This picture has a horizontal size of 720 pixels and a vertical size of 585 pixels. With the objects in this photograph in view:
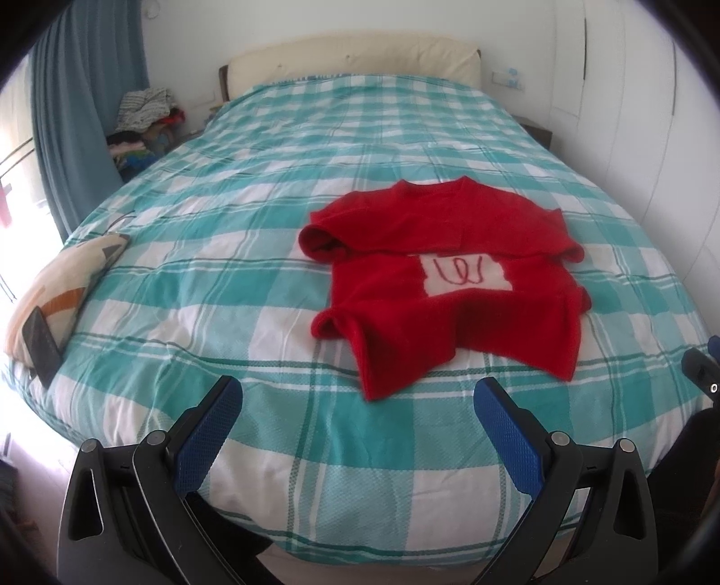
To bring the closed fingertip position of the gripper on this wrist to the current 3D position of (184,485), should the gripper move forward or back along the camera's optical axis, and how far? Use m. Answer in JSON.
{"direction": "back", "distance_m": 0.073}

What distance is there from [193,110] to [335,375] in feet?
7.720

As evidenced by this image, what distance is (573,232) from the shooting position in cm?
40.7

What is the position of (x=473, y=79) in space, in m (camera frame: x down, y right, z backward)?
(-1.325, 0.705, -1.186)

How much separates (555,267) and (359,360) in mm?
327

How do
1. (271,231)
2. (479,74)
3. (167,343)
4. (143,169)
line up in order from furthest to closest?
(143,169) → (479,74) → (271,231) → (167,343)

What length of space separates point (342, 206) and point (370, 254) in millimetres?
131

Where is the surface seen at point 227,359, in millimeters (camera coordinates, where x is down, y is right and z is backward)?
(69, -146, -283)

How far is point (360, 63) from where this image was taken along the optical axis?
1184 mm

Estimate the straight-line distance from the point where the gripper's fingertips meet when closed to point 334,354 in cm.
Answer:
15.1

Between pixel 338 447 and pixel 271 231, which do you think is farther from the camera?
pixel 271 231

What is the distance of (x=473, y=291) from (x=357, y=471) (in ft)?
0.660

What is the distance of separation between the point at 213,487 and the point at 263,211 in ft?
1.487

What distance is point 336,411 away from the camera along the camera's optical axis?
235mm

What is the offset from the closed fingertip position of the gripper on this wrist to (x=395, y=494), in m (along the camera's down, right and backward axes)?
(0.120, 0.031, -0.048)

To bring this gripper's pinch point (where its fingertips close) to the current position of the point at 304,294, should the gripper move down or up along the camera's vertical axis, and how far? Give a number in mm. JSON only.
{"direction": "up", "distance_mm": 39}

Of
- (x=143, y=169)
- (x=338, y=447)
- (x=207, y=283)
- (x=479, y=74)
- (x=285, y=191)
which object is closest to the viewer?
(x=338, y=447)

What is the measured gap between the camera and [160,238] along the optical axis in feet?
1.582

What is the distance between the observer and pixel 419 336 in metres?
0.254

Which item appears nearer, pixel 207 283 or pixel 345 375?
pixel 345 375

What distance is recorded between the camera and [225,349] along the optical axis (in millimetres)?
293

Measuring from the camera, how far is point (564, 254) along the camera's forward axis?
0.356 m

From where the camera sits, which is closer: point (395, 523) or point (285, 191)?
point (395, 523)

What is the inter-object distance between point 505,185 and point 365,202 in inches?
13.04

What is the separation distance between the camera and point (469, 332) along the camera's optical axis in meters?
0.263

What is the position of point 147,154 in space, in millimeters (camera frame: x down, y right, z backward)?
(-1031, -1499, -1369)

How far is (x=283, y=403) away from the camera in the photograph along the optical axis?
0.243 m
